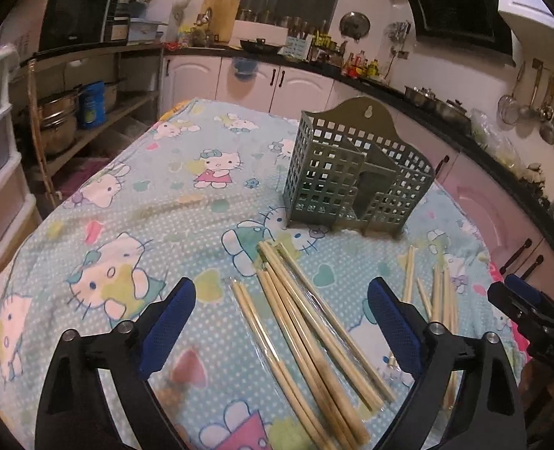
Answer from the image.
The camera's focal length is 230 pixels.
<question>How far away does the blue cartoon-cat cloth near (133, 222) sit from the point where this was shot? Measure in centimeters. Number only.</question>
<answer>21.4</answer>
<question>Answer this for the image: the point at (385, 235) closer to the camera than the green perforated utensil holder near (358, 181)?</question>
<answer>no</answer>
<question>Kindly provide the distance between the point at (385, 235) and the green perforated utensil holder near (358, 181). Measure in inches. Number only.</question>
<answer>4.1</answer>
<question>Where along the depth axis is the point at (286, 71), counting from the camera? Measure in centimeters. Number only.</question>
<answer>132.0</answer>
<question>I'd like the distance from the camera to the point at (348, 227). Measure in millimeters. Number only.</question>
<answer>290</answer>
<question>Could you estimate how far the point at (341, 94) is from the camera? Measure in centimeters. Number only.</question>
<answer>130.1</answer>
